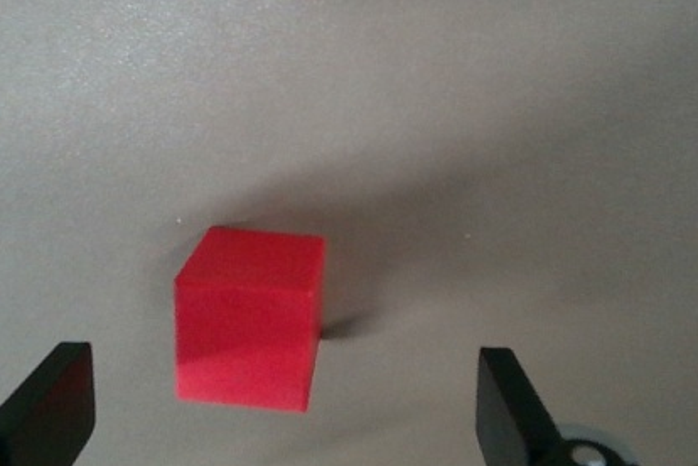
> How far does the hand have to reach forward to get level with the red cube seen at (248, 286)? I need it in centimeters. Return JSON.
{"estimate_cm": 0.7}
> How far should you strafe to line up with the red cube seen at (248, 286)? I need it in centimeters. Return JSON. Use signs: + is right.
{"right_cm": -1.0}
